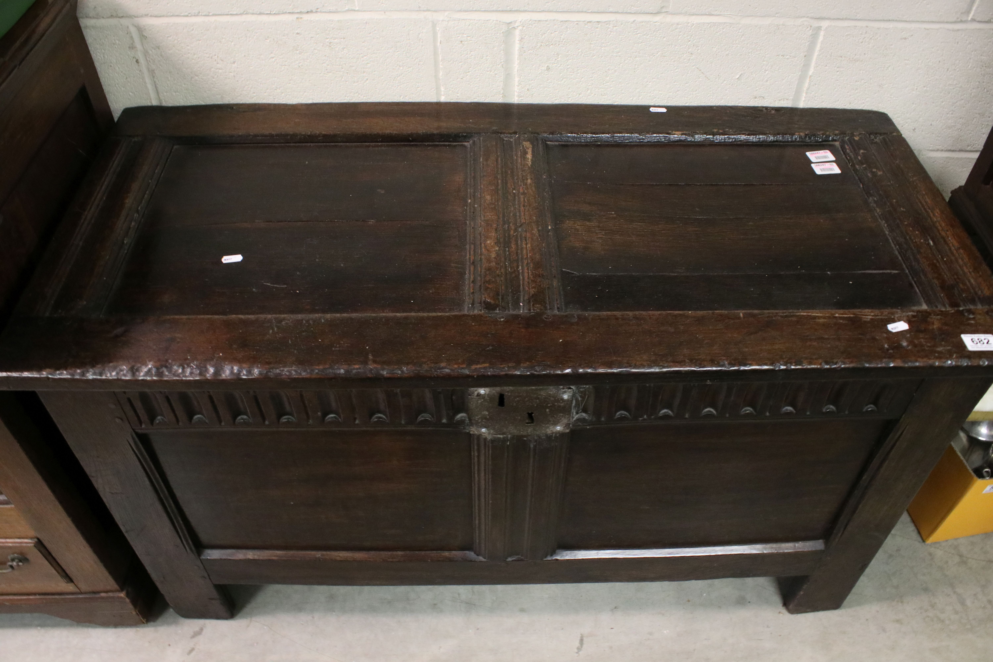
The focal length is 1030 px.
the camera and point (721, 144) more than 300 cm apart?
no
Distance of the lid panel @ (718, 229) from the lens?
137 cm
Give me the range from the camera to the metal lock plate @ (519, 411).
127 cm
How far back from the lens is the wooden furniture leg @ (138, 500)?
140 cm
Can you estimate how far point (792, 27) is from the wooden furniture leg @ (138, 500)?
115 cm
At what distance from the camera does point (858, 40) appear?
154 cm
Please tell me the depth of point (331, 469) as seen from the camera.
138 cm
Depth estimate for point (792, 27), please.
153 cm
